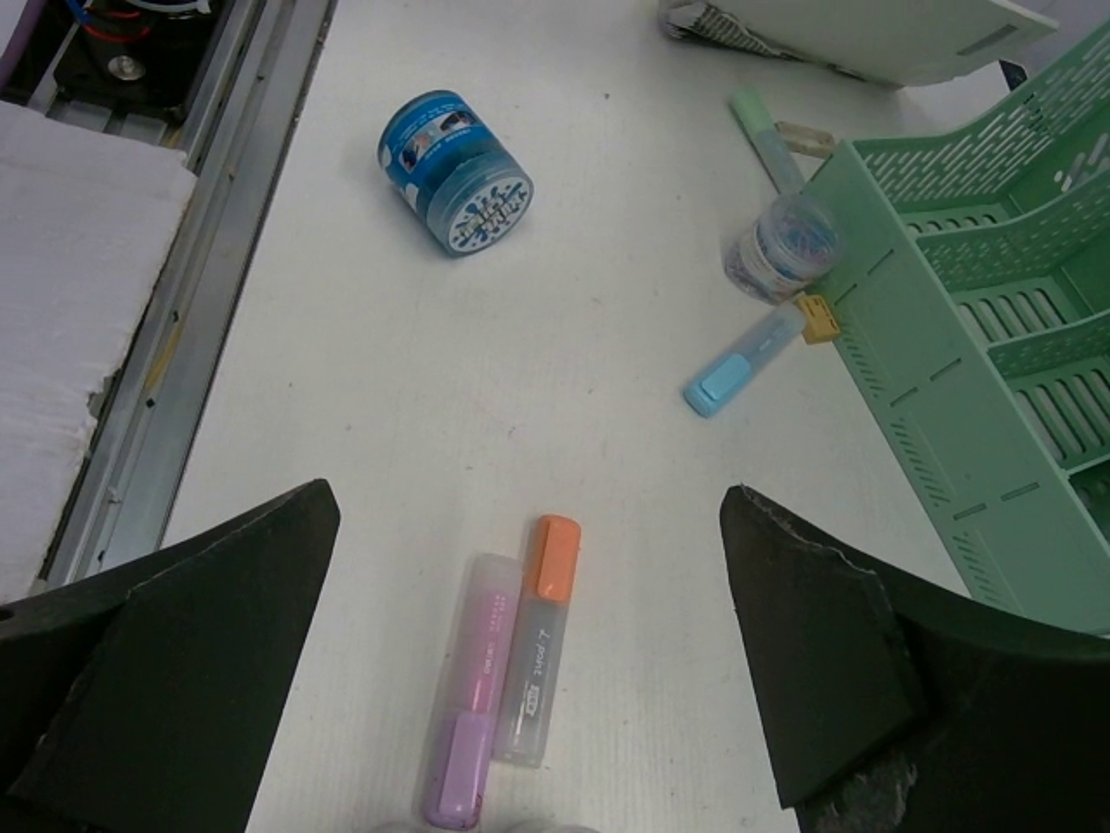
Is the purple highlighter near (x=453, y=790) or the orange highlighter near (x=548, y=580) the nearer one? The purple highlighter.
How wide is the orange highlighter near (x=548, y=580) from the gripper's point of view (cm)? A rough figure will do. 2 centimetres.
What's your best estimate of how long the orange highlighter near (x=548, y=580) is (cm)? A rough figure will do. 11 centimetres.
